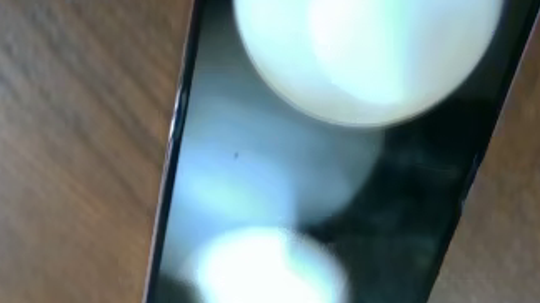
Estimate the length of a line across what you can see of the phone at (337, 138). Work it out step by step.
Actual span ≈ 7.1 cm
Edge pixels: (177, 101), (474, 171)
Apparent span = sqrt((474 - 177)^2 + (171 - 101)^2) = 305 px
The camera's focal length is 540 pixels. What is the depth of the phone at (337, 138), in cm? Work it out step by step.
Distance = focal length * actual span / apparent span = 540 * 7.1 / 305 = 12.6 cm
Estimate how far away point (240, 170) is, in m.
0.131
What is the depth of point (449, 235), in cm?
13.1
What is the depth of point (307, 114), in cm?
12.4
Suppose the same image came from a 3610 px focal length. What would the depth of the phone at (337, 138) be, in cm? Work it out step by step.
Distance = focal length * actual span / apparent span = 3610 * 7.1 / 305 = 84.0 cm
